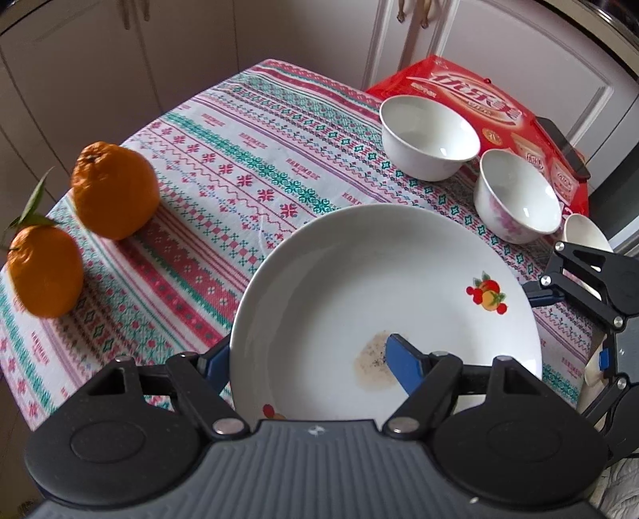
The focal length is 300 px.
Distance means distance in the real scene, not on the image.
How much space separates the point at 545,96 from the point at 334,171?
660 millimetres

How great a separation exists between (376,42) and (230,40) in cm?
56.4

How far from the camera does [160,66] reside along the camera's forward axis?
26.67 inches

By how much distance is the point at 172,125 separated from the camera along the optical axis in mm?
310

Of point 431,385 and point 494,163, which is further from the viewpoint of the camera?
point 494,163

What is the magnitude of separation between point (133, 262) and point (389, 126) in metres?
0.287

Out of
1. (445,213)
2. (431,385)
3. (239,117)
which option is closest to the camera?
(431,385)

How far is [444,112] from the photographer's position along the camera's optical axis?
11.32 inches

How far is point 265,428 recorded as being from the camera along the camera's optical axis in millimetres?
58

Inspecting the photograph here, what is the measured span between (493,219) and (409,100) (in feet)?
0.529

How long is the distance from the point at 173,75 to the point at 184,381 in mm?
1044

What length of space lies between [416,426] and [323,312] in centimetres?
10.5

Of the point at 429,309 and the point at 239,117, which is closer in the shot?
the point at 429,309

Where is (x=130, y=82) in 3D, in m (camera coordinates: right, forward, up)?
(-0.557, 0.629, 0.557)

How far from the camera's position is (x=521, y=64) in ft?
1.493

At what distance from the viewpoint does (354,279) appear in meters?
0.169

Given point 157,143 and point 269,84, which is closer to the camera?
point 157,143

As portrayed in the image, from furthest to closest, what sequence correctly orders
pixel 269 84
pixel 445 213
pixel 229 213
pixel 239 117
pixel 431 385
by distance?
pixel 269 84 > pixel 239 117 > pixel 445 213 > pixel 229 213 > pixel 431 385

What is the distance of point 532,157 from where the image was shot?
37.8cm

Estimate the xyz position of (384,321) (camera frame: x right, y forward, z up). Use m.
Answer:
(0.038, 0.165, -0.030)

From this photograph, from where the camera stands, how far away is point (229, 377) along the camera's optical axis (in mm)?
120

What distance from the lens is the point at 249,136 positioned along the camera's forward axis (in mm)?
308

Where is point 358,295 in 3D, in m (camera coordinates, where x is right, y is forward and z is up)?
(0.024, 0.168, -0.015)
